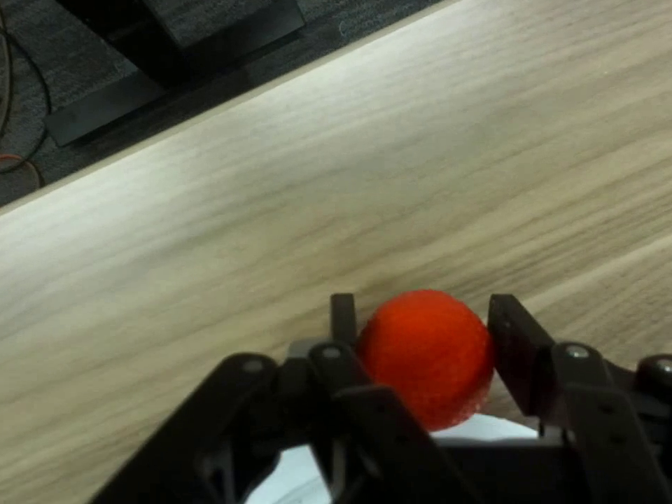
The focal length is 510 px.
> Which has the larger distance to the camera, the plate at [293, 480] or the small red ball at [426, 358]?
the plate
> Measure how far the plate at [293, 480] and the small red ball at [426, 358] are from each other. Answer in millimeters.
approximately 85 millimeters
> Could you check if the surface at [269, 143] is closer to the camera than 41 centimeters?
yes
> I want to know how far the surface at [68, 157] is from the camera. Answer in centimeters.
approximately 121 centimeters
